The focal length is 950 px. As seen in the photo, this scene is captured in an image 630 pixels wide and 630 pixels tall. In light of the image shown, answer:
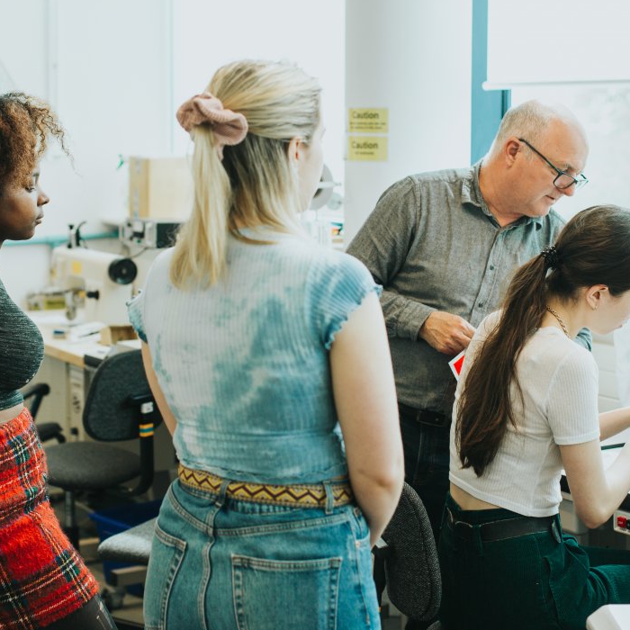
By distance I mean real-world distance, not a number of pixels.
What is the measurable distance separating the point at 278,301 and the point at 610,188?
218 centimetres

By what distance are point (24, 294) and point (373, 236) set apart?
2970 mm

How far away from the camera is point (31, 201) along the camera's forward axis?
168cm

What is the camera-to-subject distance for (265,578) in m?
1.18

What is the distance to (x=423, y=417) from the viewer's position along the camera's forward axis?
7.41 feet

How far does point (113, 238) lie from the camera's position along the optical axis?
5.07m

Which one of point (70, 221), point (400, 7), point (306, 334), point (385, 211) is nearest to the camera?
point (306, 334)

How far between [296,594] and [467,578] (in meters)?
0.71

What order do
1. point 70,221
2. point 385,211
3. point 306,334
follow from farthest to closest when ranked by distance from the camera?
point 70,221 > point 385,211 > point 306,334

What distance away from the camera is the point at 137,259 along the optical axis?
4.00 metres

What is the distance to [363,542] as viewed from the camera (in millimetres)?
1234

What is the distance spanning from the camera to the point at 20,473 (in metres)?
1.62

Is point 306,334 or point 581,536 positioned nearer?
point 306,334

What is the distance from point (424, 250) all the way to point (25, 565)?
3.85ft

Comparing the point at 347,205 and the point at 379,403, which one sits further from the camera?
the point at 347,205

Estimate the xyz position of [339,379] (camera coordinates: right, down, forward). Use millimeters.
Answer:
(31, 80, 1179)

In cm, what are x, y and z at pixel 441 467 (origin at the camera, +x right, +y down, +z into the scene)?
(30, 37, 230)

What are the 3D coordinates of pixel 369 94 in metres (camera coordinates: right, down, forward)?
(0.17, -0.68, 2.90)

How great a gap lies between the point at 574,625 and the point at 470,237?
0.93 m

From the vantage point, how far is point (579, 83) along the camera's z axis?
9.64ft

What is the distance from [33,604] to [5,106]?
86cm

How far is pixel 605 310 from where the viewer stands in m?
1.86

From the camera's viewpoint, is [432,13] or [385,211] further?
[432,13]
